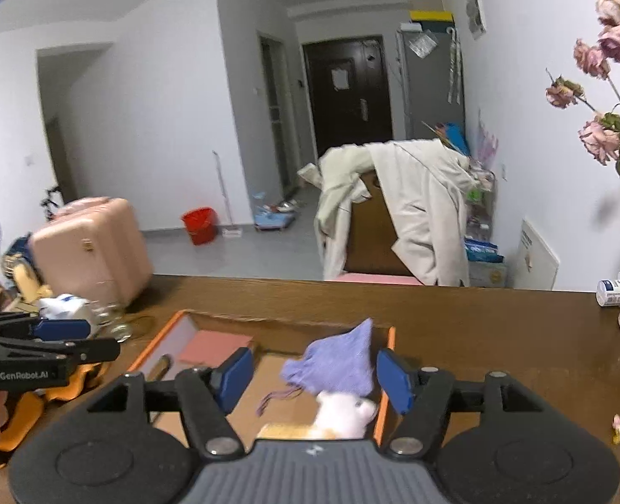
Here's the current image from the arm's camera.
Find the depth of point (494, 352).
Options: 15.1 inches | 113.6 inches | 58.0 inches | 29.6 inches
15.1 inches
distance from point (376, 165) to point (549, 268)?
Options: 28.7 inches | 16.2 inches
28.7 inches
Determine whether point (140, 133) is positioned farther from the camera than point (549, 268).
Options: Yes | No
Yes
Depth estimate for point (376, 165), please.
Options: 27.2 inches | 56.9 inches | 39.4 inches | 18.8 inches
39.4 inches
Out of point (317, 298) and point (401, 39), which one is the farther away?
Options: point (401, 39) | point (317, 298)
point (401, 39)
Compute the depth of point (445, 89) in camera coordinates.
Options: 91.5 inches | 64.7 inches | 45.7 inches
91.5 inches
